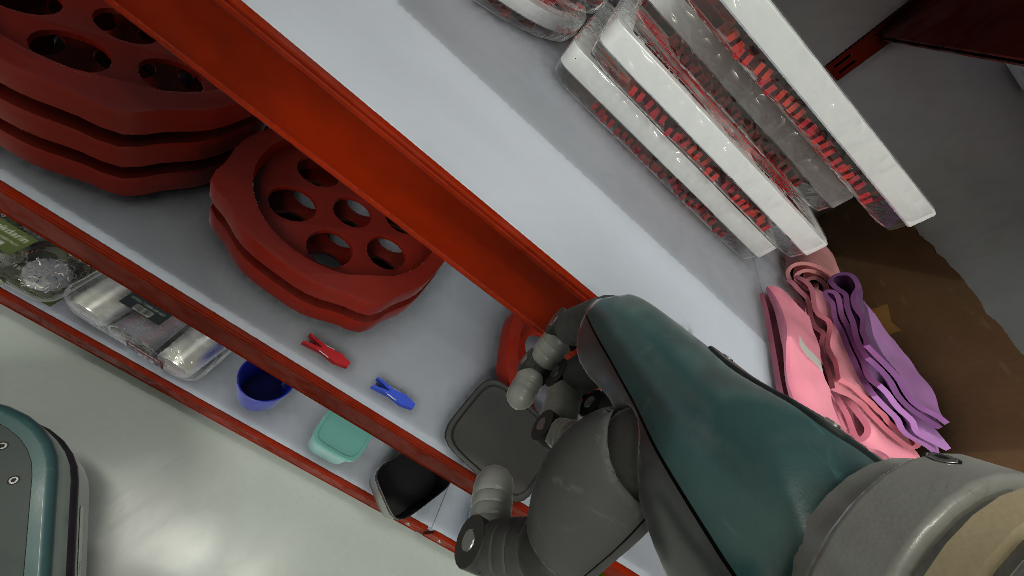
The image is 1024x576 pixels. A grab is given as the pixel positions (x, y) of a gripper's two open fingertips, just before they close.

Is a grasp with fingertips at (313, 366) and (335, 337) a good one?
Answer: Yes

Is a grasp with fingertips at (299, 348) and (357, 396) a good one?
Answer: No

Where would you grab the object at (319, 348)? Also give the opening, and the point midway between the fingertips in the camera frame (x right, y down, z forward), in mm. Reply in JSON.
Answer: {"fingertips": [[295, 331], [356, 374]], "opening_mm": 82, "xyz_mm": [-210, 74, 433]}

